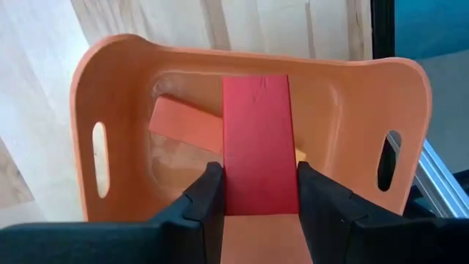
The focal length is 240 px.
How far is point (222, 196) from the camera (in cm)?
8.6
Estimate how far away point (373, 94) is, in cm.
17.9
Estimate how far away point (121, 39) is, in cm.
11.2
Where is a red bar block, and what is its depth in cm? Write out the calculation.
Position in the image: (261, 193)
Edge pixels: (258, 76), (262, 214)
Size in pixels = sqrt((262 - 258)**2 + (214 - 76)**2) = 138 px
Actual size ~ 5.9 cm
Distance from the camera = focal length * actual size / size in pixels = 240 * 5.9 / 138 = 10.3 cm
